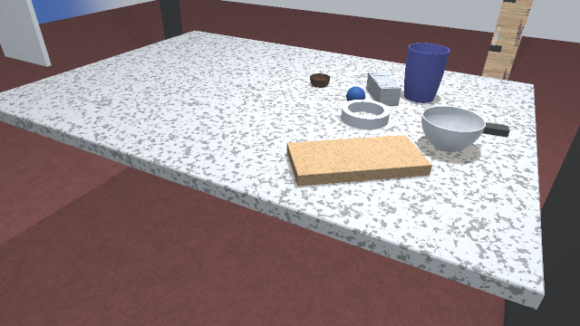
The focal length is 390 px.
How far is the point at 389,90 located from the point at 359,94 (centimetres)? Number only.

7.0

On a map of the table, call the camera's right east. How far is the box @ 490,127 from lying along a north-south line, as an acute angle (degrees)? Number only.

71

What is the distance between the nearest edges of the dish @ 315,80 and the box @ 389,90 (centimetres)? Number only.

9.3

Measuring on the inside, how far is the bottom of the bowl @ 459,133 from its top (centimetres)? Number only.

5.2

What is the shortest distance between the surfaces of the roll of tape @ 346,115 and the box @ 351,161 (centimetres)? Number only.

6.9

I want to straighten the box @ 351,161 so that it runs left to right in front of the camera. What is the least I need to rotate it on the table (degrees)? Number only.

10

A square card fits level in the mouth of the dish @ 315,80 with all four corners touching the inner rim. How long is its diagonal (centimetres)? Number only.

4.9

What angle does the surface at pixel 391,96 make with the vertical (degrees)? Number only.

0

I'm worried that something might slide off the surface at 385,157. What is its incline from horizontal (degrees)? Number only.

0

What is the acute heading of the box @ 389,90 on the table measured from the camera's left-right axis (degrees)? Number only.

84

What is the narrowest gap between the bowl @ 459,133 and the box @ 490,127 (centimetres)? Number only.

5.2

